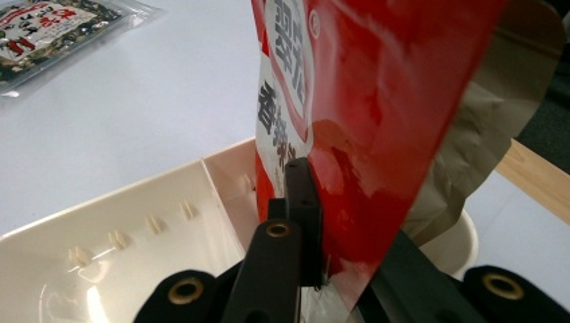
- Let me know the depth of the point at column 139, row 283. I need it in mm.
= 197
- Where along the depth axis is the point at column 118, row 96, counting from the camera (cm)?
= 31.6
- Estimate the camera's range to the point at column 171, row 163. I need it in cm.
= 26.2
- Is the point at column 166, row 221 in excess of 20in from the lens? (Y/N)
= N
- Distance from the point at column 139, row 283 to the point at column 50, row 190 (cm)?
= 12.4
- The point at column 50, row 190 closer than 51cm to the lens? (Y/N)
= Y
